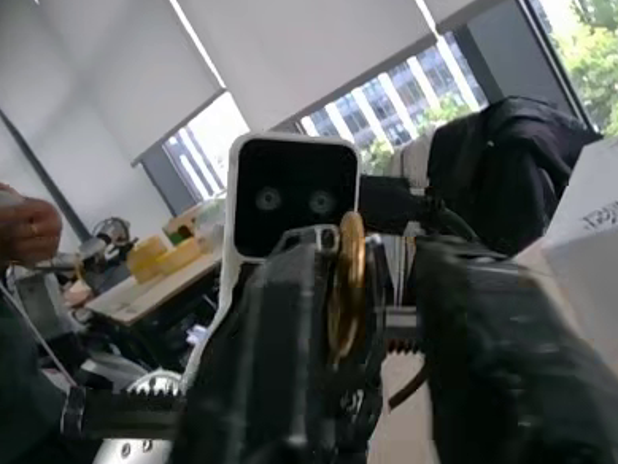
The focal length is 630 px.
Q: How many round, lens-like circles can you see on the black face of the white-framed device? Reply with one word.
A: Two
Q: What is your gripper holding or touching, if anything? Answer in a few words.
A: A thin, gold-coloured round disc
Q: Please report the distance between the lens and the coin at 348,285. Measure in mm. Use a full sentence.
A: From the lens, the coin at 348,285 is about 97mm away.
Q: Is the spot at 531,180 further back in the scene than the spot at 293,210? Write 1 for yes and 0 for no.
A: 1
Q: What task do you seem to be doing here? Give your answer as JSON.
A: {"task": "gripping and holding up a coin-like disc"}
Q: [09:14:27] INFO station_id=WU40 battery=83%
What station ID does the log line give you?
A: The station ID in the log line is WU40.
